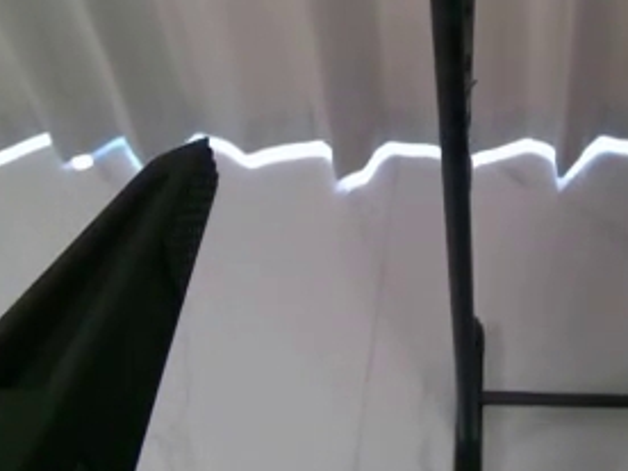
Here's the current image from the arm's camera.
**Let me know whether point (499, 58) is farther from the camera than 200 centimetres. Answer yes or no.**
no

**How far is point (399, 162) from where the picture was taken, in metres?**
1.440 metres

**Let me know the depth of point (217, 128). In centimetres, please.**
152.4 centimetres

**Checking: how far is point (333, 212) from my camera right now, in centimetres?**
137.7 centimetres

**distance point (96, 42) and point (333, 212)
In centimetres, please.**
51.9 centimetres

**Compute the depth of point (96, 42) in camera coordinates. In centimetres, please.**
137.3 centimetres

